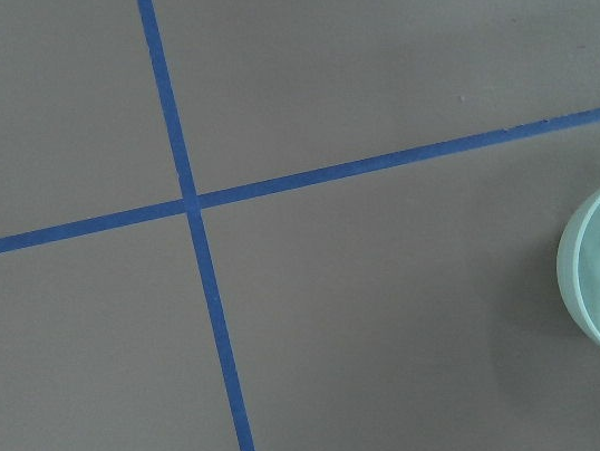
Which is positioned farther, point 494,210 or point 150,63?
point 494,210

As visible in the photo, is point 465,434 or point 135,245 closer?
point 135,245

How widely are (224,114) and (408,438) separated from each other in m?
0.26

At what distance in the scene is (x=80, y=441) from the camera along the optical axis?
344 millimetres

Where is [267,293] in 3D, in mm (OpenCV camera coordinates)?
(-23, 47, 360)

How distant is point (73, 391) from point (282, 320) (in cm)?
14.9

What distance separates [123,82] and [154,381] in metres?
0.20

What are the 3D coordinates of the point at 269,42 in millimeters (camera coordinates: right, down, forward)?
(-21, -127, 364)

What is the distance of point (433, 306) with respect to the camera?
1.224 ft

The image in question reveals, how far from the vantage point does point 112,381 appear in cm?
34.7

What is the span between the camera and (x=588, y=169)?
0.39 metres

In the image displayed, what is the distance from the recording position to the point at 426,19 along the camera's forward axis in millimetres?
377

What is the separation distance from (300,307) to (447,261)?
0.11m

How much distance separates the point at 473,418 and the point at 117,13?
0.38 metres

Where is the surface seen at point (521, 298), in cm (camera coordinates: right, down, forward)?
(16.2, 5.4, 38.0)

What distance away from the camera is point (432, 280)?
0.37m

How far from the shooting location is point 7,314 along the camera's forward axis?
341mm

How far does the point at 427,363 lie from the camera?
372mm

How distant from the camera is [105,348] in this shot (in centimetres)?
34.7

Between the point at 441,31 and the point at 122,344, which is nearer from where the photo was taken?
the point at 122,344

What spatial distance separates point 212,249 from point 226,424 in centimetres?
12.2
